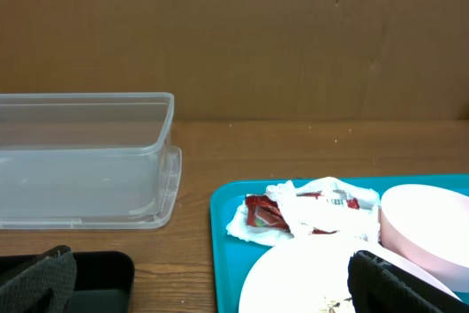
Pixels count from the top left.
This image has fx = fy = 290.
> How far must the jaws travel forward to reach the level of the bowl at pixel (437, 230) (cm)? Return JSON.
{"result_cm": 18.2}
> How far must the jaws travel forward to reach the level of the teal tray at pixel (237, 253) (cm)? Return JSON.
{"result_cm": 15.8}
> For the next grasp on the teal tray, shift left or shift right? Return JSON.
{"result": "right"}
